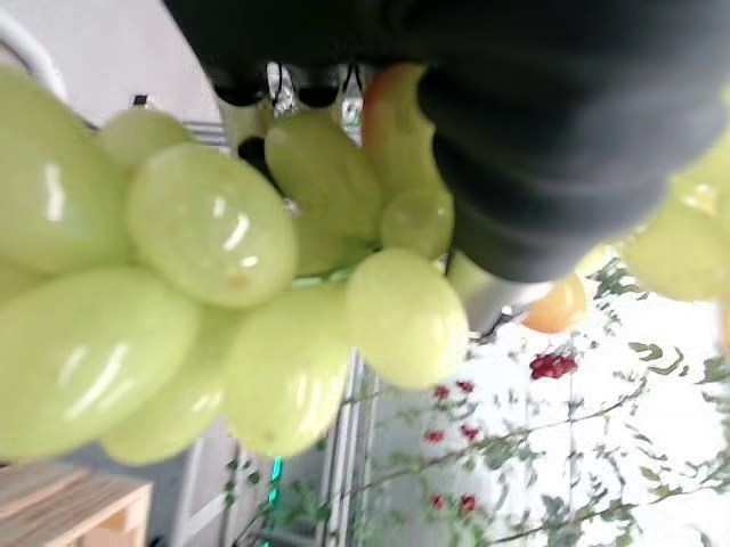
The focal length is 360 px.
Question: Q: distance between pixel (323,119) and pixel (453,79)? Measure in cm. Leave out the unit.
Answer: 5.5

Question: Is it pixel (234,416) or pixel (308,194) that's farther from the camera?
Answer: pixel (308,194)

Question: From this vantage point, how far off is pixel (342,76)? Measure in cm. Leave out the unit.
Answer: 12.4

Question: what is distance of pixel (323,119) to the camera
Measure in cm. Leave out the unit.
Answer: 10.1

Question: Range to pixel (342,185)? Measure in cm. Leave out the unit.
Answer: 9.7

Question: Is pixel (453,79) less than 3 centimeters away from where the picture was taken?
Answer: no

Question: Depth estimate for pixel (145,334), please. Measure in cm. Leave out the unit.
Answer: 6.3

